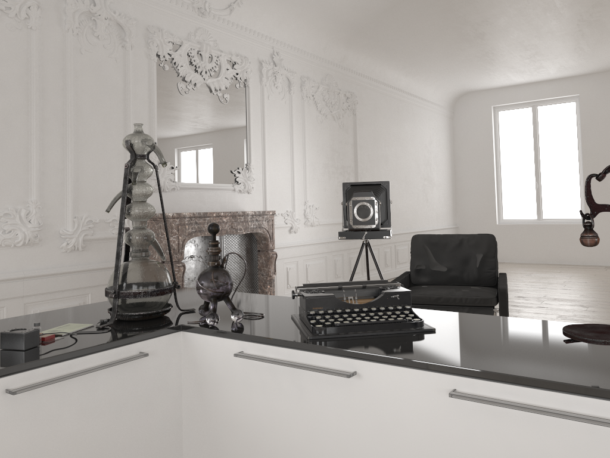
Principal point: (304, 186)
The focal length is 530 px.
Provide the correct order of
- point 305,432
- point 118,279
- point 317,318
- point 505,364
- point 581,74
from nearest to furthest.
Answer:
point 505,364 < point 305,432 < point 317,318 < point 118,279 < point 581,74

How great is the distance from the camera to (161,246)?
4.83m

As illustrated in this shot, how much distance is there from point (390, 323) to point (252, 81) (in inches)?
211

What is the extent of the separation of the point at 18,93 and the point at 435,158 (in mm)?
8697

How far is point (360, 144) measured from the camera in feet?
28.2

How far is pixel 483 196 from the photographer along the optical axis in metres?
11.8

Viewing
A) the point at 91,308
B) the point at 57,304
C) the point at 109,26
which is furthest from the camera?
the point at 109,26

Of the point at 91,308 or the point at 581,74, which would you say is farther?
the point at 581,74

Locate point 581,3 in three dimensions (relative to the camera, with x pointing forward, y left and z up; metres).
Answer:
(6.84, -3.60, 2.37)

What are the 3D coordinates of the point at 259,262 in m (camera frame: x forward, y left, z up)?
(5.92, 0.51, -0.85)

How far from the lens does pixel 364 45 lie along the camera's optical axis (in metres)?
8.23

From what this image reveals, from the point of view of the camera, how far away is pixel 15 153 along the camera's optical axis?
13.5ft

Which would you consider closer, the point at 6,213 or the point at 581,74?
the point at 6,213

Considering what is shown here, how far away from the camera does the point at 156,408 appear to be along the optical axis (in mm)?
1543

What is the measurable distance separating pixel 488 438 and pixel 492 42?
822cm

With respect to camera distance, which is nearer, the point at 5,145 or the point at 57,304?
the point at 5,145

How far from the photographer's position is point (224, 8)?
605 cm

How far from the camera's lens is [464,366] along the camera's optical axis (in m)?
1.13

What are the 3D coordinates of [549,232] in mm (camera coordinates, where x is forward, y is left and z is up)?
(10956, -5088, -945)

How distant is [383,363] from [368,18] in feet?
21.5

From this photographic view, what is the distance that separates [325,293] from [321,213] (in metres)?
5.91

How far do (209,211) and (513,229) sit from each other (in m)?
7.90

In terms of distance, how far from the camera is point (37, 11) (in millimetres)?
4279
